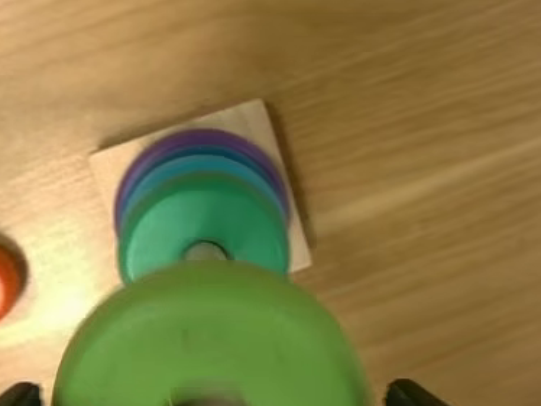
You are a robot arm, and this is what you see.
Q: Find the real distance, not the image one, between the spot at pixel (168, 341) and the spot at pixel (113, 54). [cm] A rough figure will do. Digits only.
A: 20
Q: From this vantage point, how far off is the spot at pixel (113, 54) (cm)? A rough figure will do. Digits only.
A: 26
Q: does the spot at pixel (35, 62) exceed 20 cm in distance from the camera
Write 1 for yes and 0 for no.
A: 1
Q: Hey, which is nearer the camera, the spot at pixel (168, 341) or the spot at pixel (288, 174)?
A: spot at pixel (168, 341)
